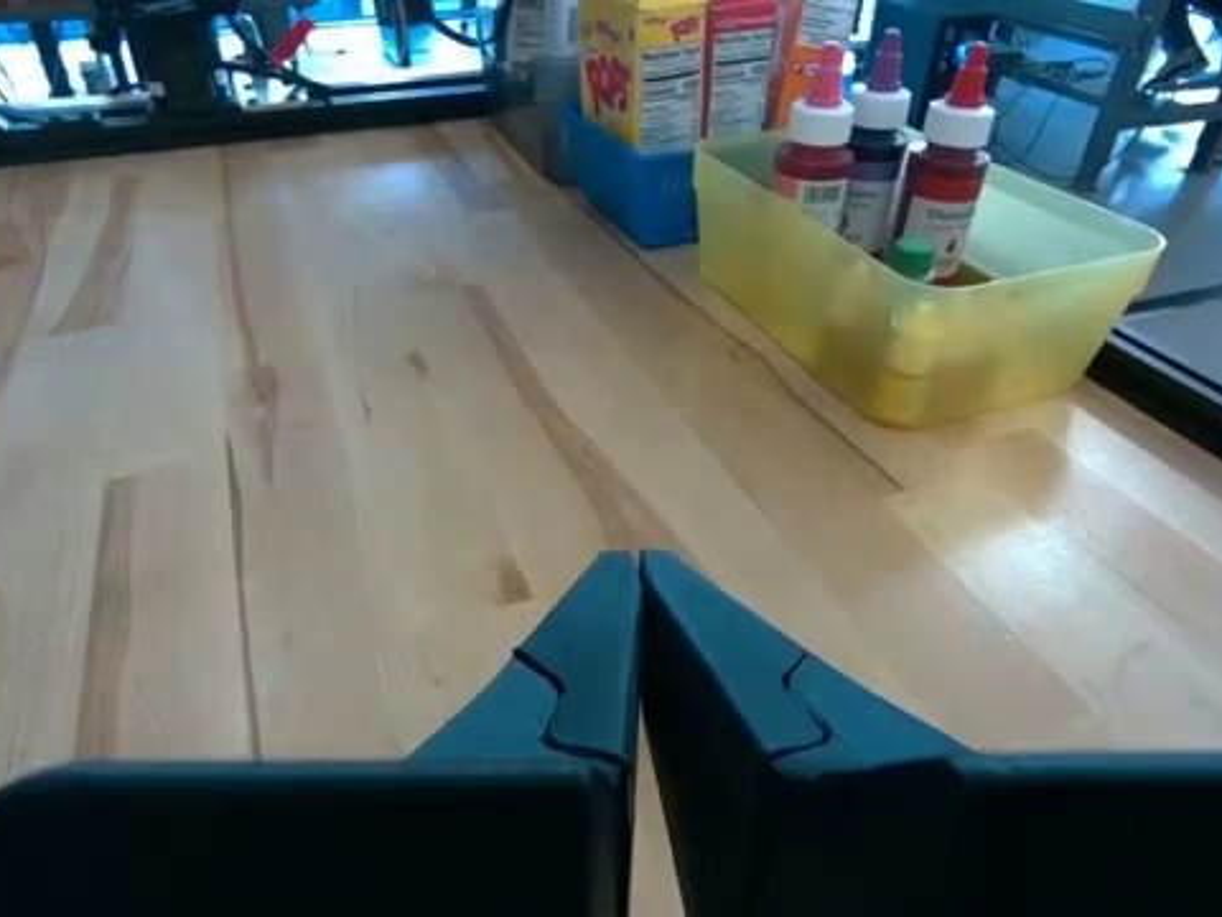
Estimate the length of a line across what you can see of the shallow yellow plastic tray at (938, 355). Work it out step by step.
Actual size: about 18.6 cm
Edges: (700, 261), (1116, 319)
Size in the image = sqrt((1116 - 700)^2 + (319 - 261)^2) = 420 px
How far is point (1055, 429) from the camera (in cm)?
33.6
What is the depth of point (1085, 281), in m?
0.312
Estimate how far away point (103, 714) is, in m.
0.227
